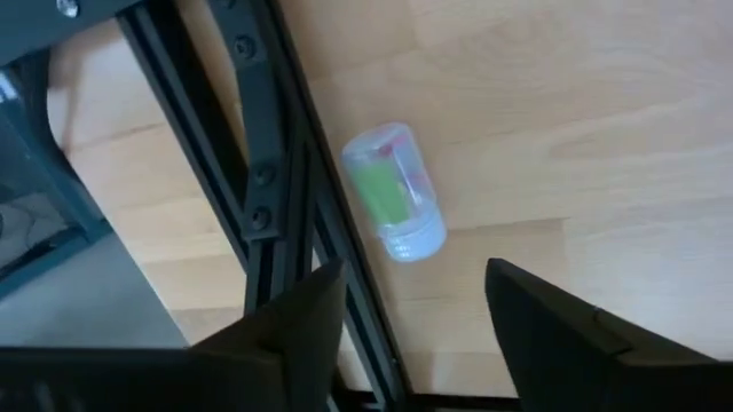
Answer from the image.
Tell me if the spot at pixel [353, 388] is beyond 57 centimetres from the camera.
nope

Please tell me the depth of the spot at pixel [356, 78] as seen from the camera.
That's 17.0 centimetres.

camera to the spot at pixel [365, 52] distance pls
It's roughly 16.4 centimetres from the lens.

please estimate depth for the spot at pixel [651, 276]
Looks like 18.6 centimetres.

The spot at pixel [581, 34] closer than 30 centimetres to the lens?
yep

